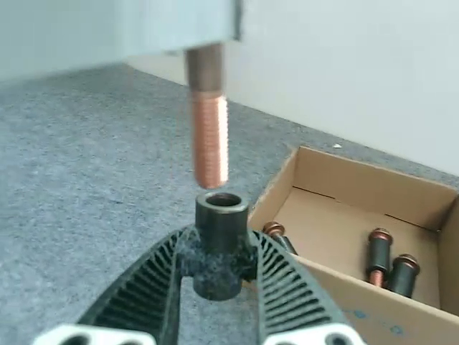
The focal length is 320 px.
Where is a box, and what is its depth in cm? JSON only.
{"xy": [328, 199], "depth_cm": 35.0}
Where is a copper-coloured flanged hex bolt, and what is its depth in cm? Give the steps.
Location: (380, 238)
Opposite edges: (368, 256), (389, 257)
Span in the image = √((389 − 368)² + (257 − 256)²) = 21 px
Real span ≈ 1.7 cm
Distance = focal length × real span / span in the image = 320 × 1.7 / 21 = 25.9 cm
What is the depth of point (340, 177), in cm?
33.4
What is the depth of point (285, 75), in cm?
49.7
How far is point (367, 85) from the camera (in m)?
0.434
